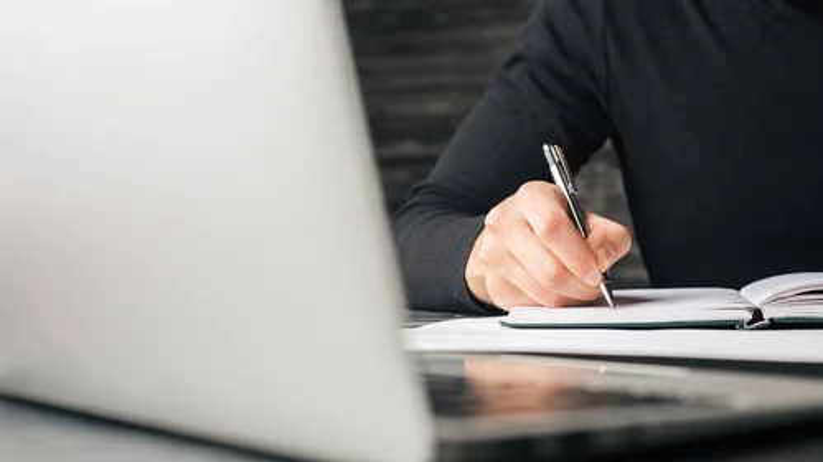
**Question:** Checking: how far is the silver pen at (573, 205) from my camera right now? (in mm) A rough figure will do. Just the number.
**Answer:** 1054

